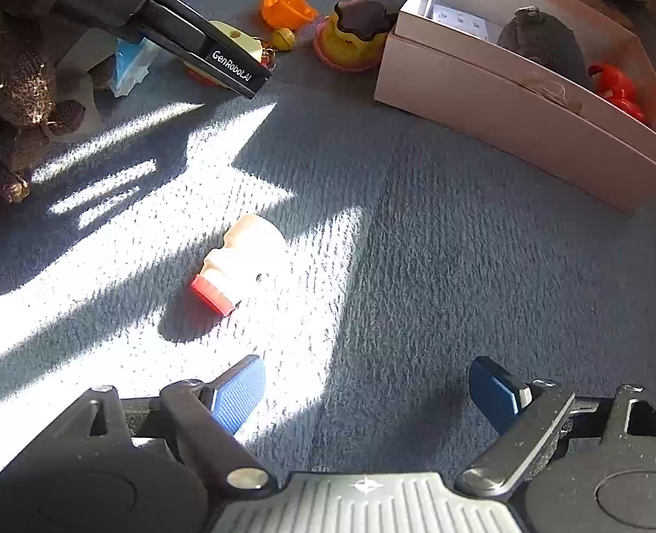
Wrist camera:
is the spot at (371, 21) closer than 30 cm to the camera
yes
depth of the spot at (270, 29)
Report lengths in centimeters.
~28.3 cm
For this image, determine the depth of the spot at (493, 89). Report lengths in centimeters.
~19.3 cm
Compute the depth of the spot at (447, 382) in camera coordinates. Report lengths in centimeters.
~15.9 cm
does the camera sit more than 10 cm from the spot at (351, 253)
yes
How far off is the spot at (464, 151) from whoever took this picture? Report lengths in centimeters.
~22.3 cm
